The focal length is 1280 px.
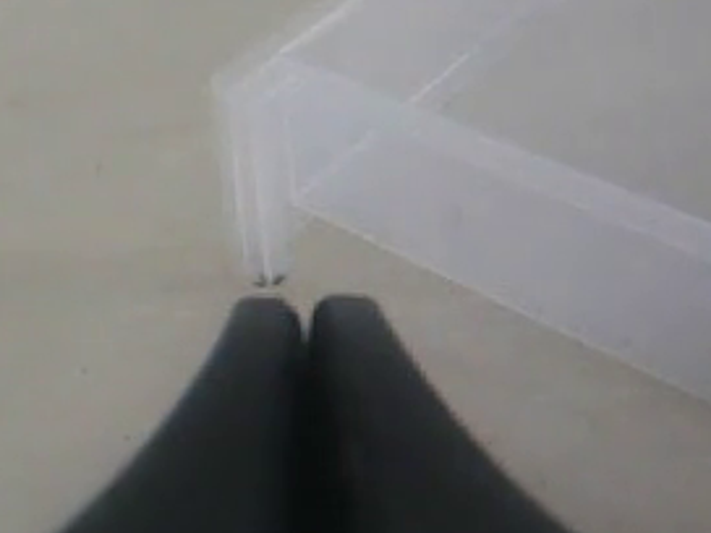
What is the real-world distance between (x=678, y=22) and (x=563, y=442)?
0.19 meters

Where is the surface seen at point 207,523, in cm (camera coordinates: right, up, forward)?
(-0.9, -1.5, 7.9)

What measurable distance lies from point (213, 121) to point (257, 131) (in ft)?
0.21

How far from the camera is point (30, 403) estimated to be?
317 mm

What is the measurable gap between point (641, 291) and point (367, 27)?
0.11m

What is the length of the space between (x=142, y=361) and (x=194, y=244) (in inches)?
1.74

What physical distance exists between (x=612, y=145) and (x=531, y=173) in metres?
0.09

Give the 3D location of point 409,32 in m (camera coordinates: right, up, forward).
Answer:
(0.017, 0.071, 0.388)

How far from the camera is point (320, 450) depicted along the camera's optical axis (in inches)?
3.87

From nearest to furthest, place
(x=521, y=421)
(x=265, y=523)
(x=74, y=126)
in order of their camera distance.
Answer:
1. (x=265, y=523)
2. (x=521, y=421)
3. (x=74, y=126)

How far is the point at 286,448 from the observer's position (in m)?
0.09

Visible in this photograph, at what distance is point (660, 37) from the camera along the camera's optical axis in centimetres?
42.6

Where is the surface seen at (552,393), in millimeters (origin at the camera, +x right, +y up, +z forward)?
(47, -30, 317)

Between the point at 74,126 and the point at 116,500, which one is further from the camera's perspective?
the point at 74,126

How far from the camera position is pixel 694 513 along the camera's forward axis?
29.1 centimetres

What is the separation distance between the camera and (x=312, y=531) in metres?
0.10

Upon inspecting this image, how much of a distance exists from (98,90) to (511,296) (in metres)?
0.16

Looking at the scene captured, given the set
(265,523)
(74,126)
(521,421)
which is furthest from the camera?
(74,126)

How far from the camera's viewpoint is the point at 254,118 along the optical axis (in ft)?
1.10

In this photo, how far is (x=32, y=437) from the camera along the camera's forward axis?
0.31 meters

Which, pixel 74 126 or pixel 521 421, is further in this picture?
pixel 74 126

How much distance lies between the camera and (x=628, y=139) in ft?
1.27

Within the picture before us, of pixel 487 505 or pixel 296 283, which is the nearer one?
pixel 487 505
